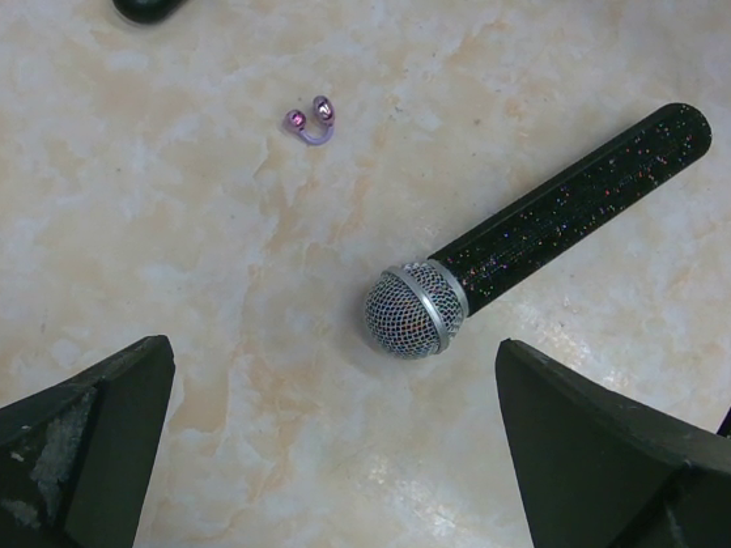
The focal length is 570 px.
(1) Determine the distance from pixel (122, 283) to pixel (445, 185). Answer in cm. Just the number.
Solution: 19.8
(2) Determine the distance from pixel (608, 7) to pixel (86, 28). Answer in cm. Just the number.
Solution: 34.2
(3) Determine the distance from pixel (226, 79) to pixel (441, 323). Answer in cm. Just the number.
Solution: 20.0
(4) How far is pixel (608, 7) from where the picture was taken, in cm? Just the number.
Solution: 39.4
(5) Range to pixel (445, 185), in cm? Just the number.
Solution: 34.8
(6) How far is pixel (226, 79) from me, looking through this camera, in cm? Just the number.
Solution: 34.5
